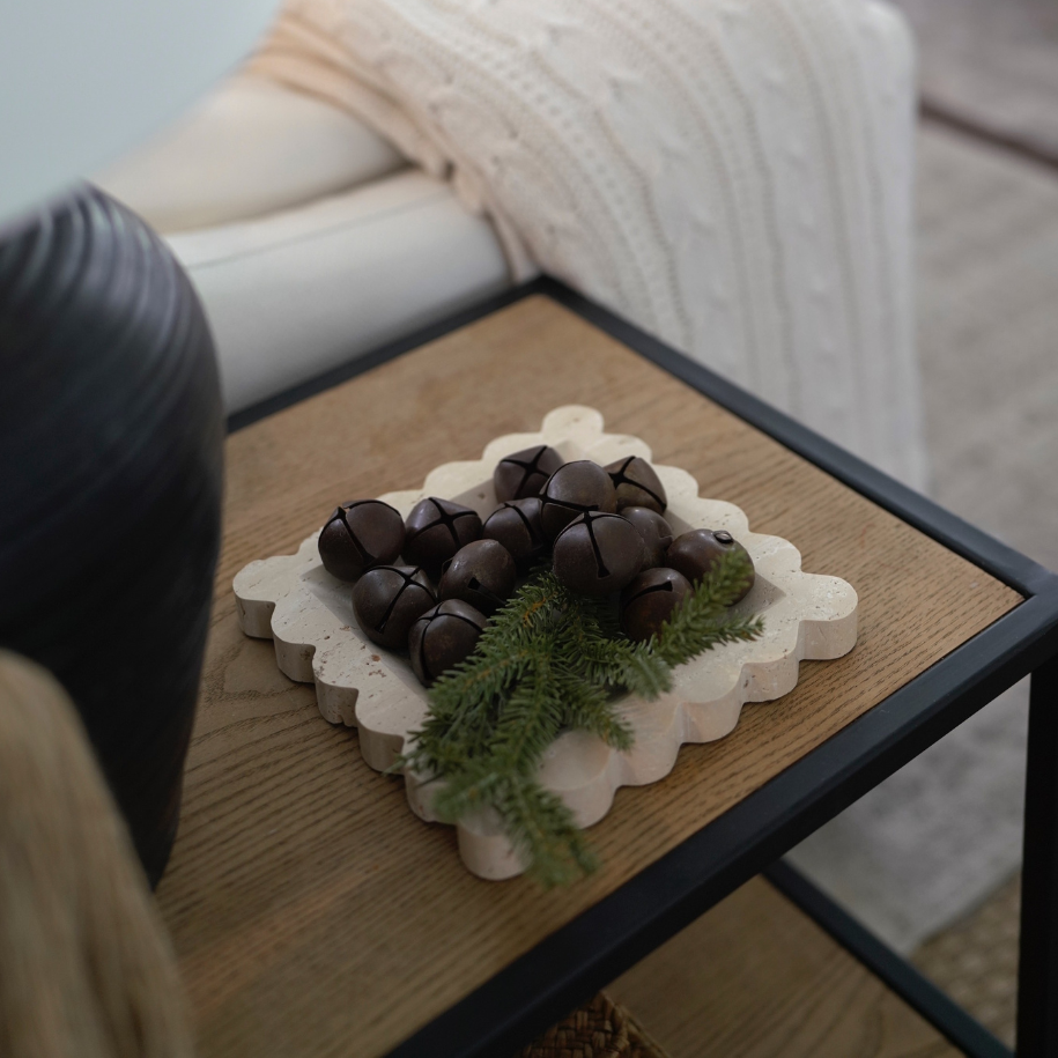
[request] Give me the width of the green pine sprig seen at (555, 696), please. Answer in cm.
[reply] about 11.9 centimeters
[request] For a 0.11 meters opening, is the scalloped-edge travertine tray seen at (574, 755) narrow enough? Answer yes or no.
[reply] no
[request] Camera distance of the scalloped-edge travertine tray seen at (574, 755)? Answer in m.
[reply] about 0.945 meters
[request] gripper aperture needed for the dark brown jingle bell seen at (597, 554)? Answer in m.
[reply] about 0.045 meters
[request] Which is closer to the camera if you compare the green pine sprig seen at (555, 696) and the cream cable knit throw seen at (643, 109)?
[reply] the green pine sprig
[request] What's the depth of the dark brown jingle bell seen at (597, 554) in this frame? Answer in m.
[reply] about 0.974 meters
